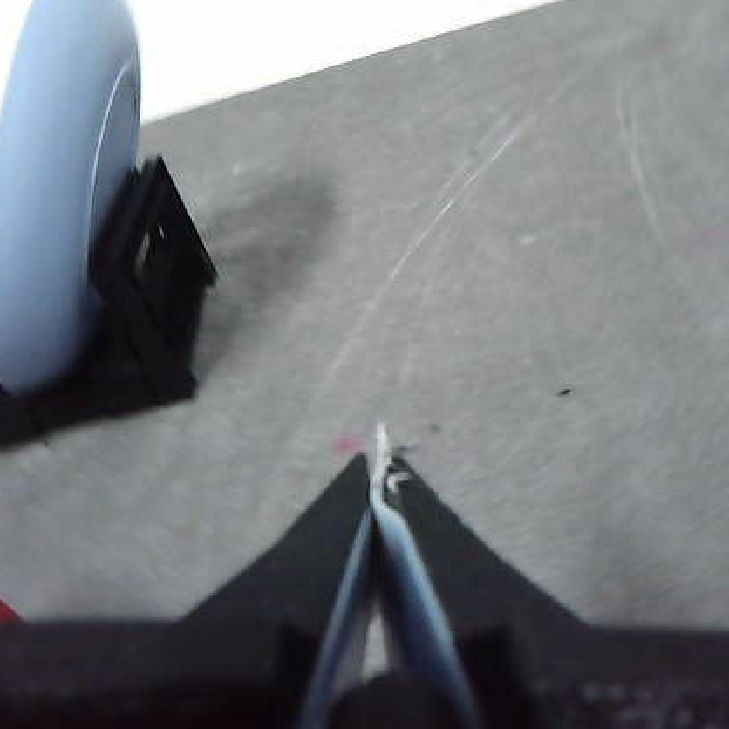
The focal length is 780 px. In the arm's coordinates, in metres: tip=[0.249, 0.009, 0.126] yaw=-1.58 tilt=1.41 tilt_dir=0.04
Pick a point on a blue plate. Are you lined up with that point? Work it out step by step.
Blue plate: pixel (51, 168)
Going straight down, the gripper lands: below the image
Offset right in the image ≈ -0.122 m
Offset up in the image ≈ 0.185 m
Image right, in the arm's axes = (cos(yaw), sin(yaw)) = (cos(-1.58), sin(-1.58)) = (-0.009, -1.000)
Image up, in the arm's axes = (-sin(yaw), cos(yaw)) = (1.000, -0.009)
Move = offset right × image right + offset up × image up = -0.122 × (-0.009, -1.000) + 0.185 × (1.000, -0.009) = (0.186, 0.120) m
Goal = tip + move = (0.249, 0.009) + (0.186, 0.120) = (0.435, 0.129) m
Distance to move = √(0.186² + 0.120²) = 0.221 m
Lined up (within 0.02 m)? 0.221 ≥ 0.02, so no
